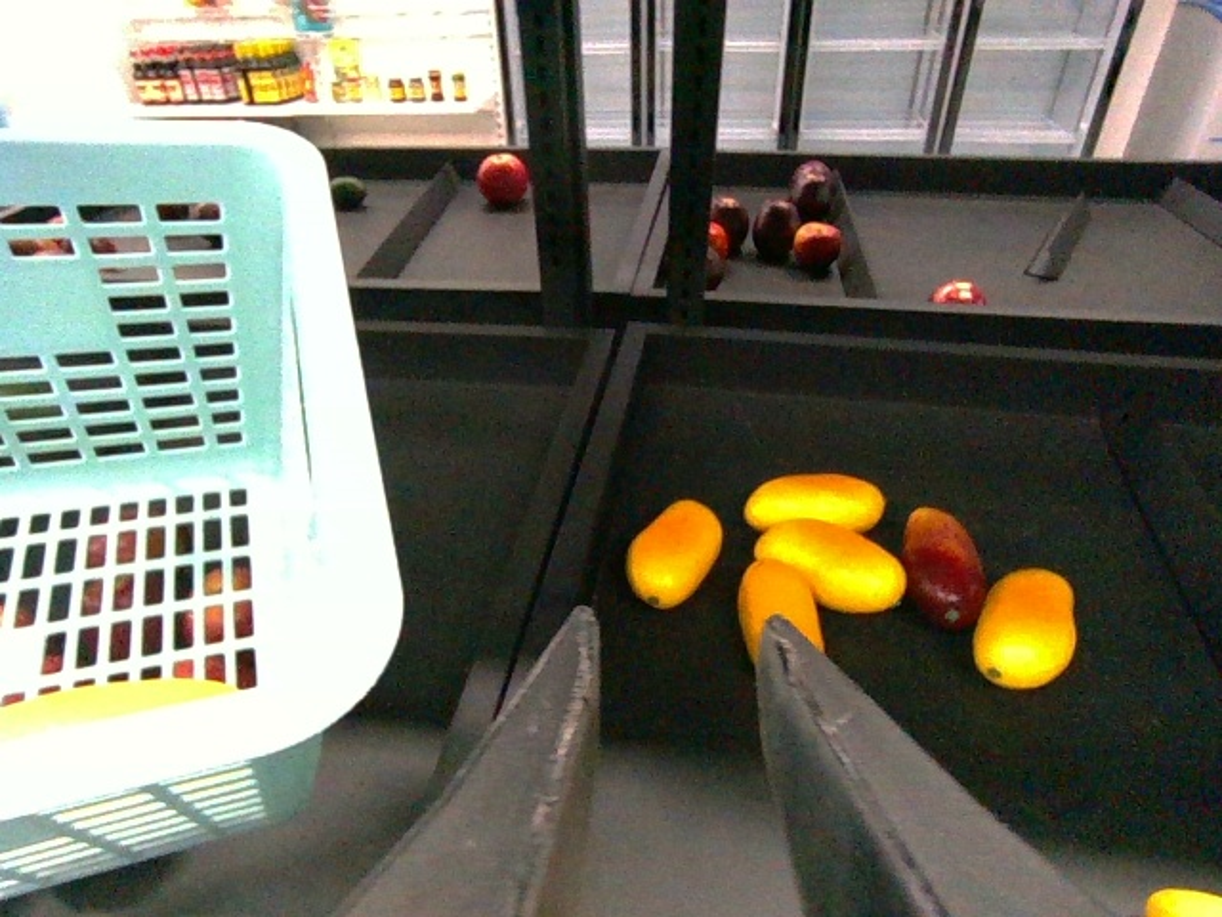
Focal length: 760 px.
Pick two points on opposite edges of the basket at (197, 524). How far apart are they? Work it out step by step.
Actual size: about 29.5 cm
Opposite edges: (200, 125), (200, 841)
Size in the image = 841 - 125 = 716 px
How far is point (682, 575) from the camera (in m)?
0.611
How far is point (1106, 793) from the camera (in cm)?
49.4
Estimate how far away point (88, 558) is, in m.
0.389
